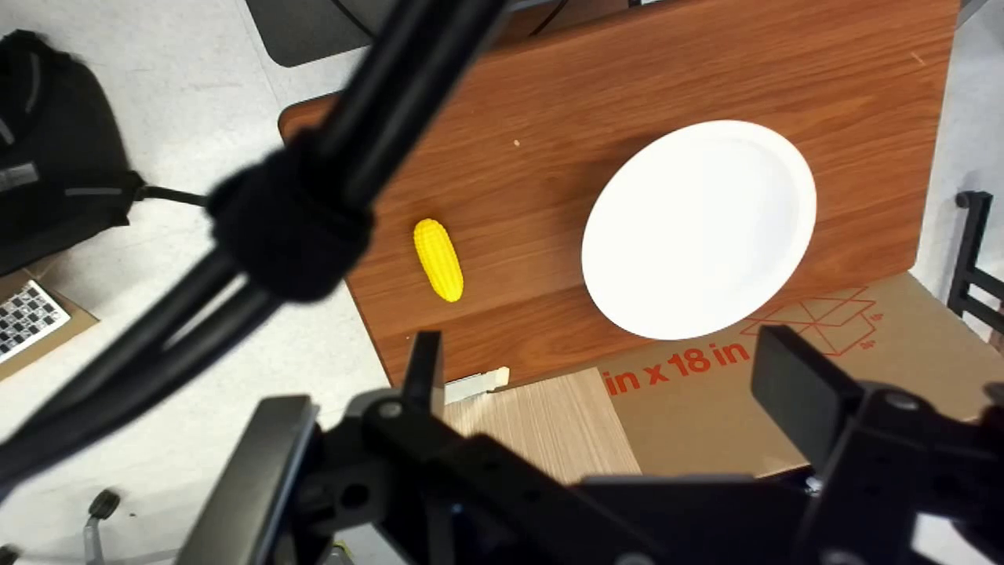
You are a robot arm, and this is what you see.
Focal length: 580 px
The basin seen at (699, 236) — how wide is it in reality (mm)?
~216 millimeters.
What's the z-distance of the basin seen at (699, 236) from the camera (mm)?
~576 millimeters.
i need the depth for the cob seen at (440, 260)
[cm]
~52.4 centimeters.
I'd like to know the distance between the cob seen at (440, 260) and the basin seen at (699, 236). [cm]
~26.0 centimeters.
